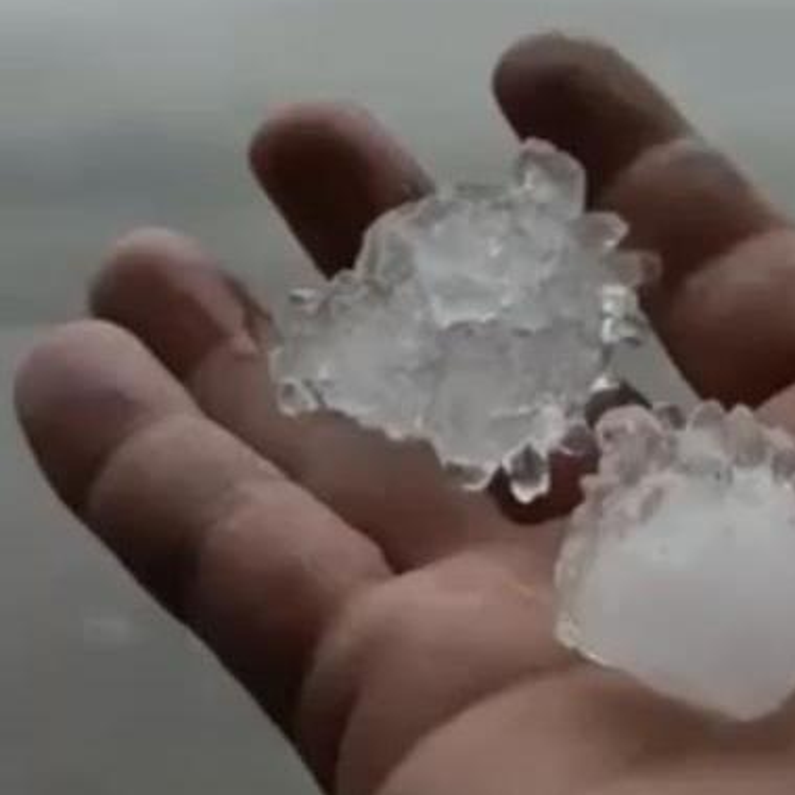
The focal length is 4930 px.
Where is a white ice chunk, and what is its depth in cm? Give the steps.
Location: (473, 323)
Endpoints: (285, 411), (641, 256)
Size in the image = sqrt((641 - 285)^2 + (411 - 256)^2) = 388 px
True size ≈ 4.7 cm
Depth = focal length * true size / size in the image = 4930 * 4.7 / 388 = 59.7 cm
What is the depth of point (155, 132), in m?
0.75
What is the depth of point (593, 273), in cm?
59.8
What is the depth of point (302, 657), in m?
0.55
